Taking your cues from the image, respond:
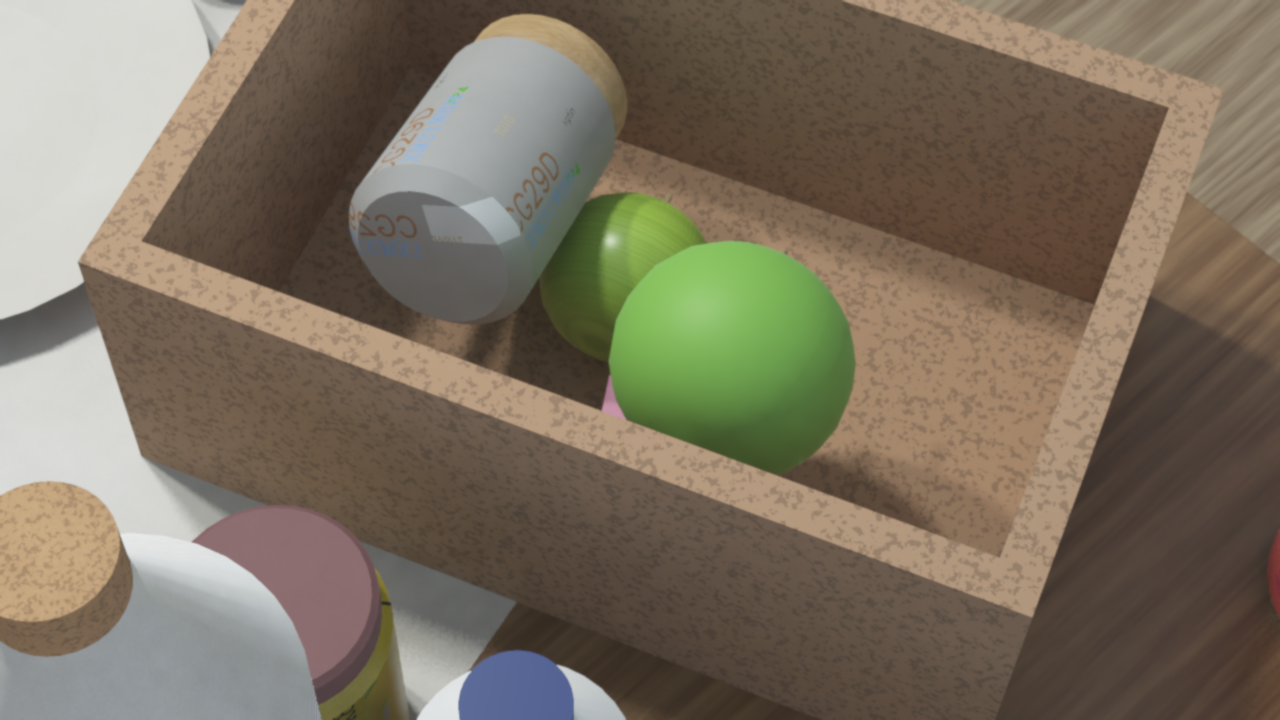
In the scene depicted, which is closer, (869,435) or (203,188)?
(203,188)

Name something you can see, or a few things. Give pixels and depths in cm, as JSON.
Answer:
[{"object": "jar", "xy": [490, 170], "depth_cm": 75.3}]

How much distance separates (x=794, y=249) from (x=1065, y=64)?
0.14m

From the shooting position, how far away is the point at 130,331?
0.75 m

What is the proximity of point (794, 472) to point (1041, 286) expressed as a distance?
11.9 centimetres

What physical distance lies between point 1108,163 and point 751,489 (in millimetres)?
192

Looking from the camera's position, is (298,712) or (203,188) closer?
(298,712)

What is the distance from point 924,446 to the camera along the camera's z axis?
829 mm

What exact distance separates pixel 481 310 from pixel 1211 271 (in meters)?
0.28

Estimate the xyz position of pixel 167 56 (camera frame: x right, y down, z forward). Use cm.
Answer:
(-17.6, -11.3, 89.8)

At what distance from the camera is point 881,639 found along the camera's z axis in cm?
71.4

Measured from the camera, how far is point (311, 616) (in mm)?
680

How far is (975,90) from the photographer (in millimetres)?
790

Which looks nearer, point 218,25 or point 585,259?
point 585,259

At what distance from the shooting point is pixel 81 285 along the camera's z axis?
33.87 inches

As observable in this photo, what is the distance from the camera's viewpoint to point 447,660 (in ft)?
2.58

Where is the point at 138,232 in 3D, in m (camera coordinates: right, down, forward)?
(-0.151, -0.039, 0.728)

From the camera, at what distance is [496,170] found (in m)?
0.75
